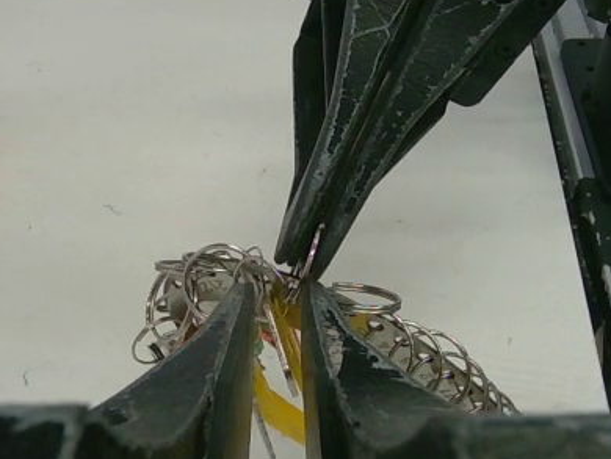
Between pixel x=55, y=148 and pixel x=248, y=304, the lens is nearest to pixel x=248, y=304.
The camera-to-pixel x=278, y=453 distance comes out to 11.7 inches.
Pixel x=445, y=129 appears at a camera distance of 18.4 inches.
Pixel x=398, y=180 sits 16.9 inches from the camera.
